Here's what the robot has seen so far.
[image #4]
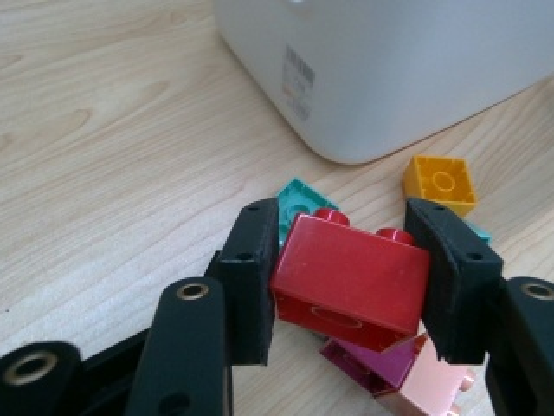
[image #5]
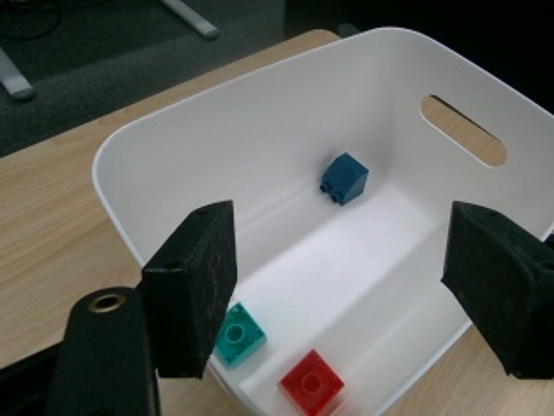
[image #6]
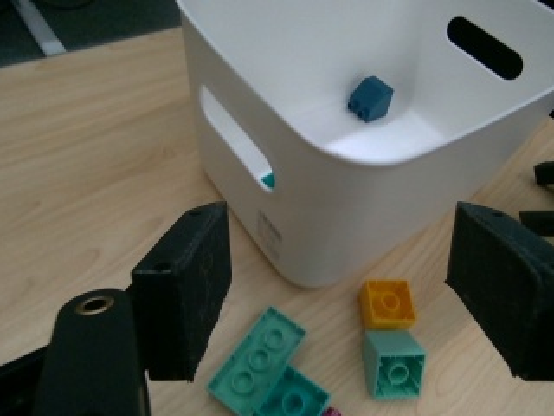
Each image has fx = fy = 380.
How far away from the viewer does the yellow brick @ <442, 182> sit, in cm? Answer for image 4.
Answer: The yellow brick @ <442, 182> lies at roughly 20.8 centimeters from the camera.
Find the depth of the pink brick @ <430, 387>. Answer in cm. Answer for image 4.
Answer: Seen from the camera, the pink brick @ <430, 387> lies at a depth of 14.1 centimeters.
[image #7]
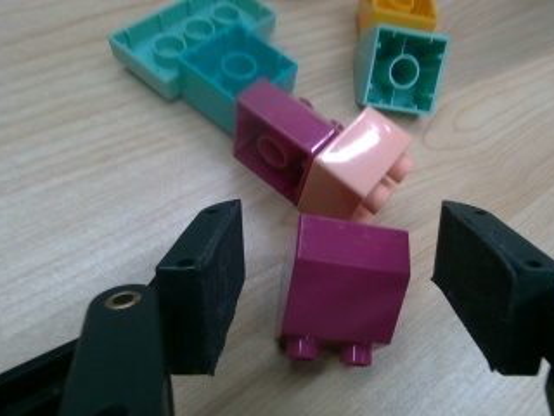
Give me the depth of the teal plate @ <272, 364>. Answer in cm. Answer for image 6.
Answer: The estimated depth of the teal plate @ <272, 364> from the camera is 23.7 centimeters.
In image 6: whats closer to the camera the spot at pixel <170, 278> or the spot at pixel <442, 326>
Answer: Looking at the spot at pixel <170, 278> and the spot at pixel <442, 326>, what sits nearer the lens is the spot at pixel <170, 278>.
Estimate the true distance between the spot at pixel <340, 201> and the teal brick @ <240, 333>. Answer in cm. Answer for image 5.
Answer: The segment joining the spot at pixel <340, 201> and the teal brick @ <240, 333> has a length of 15.3 centimeters.
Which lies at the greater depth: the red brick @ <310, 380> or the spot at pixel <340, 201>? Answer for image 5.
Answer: Ranking the red brick @ <310, 380> and the spot at pixel <340, 201> by depth, the farther comes out as the spot at pixel <340, 201>.
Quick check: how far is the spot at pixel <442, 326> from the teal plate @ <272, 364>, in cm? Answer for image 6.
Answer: From the spot at pixel <442, 326> to the teal plate @ <272, 364> it is 13.1 centimeters.
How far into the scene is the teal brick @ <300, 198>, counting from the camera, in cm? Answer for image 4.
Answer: Looking through the camera, the teal brick @ <300, 198> is about 20.7 centimeters away.
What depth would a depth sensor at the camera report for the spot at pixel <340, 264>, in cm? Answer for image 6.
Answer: Along the camera's viewing axis, the spot at pixel <340, 264> is 24.2 centimeters out.
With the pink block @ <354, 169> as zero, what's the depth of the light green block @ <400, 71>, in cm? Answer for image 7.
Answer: Relative to the camera, the light green block @ <400, 71> is deeper than the pink block @ <354, 169> by 4.8 centimeters.
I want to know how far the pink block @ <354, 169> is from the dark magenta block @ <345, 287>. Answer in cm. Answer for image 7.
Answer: A string stretched from the pink block @ <354, 169> to the dark magenta block @ <345, 287> would measure 3.6 centimeters.
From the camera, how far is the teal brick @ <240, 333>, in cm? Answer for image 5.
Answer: Relative to the camera, the teal brick @ <240, 333> sits at a depth of 27.0 centimeters.
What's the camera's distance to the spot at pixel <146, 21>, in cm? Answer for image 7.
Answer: From where the picture was taken, the spot at pixel <146, 21> is about 15.5 centimeters away.
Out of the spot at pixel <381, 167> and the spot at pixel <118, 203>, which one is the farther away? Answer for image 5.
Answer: Of the spot at pixel <381, 167> and the spot at pixel <118, 203>, the more distant from the viewpoint is the spot at pixel <381, 167>.
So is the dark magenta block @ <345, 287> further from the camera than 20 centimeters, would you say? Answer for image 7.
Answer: No
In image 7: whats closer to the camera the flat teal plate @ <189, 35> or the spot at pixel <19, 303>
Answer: Weighing the flat teal plate @ <189, 35> against the spot at pixel <19, 303> for camera distance, the nearer is the spot at pixel <19, 303>.
